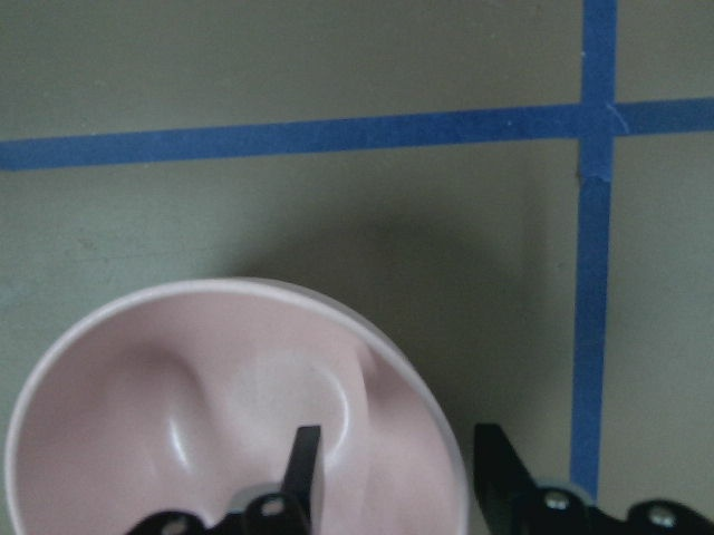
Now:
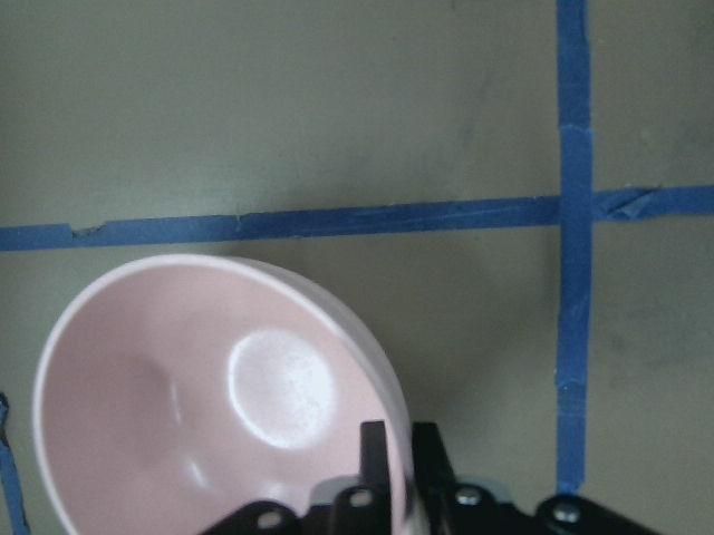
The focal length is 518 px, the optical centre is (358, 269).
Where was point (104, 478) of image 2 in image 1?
out of view
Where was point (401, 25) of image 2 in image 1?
out of view
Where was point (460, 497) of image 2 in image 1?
on the gripper
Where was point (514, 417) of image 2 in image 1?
out of view
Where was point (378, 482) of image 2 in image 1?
on the gripper
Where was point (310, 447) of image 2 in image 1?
out of view
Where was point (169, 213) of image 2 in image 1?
out of view
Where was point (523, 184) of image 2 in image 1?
out of view
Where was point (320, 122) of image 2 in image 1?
out of view
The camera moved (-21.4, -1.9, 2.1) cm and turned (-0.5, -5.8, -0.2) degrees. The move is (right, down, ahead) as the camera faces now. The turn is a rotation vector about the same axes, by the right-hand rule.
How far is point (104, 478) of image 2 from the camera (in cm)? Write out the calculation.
In image 1: out of view, so can't triangulate
Estimated depth ≈ 17.2 cm
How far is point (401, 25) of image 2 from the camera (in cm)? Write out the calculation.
In image 1: out of view, so can't triangulate
Estimated depth ≈ 17.1 cm
